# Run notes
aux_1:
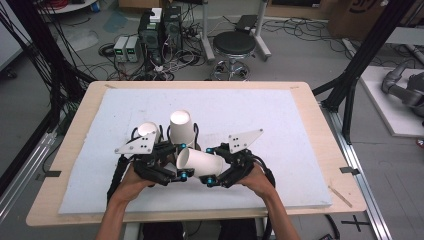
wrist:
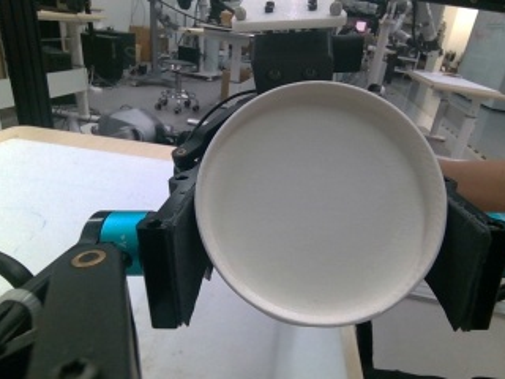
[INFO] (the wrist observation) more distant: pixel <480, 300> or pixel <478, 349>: pixel <478, 349>
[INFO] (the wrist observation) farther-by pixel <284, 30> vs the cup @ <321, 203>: 87 millimetres
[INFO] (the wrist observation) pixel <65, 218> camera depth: 384 millimetres
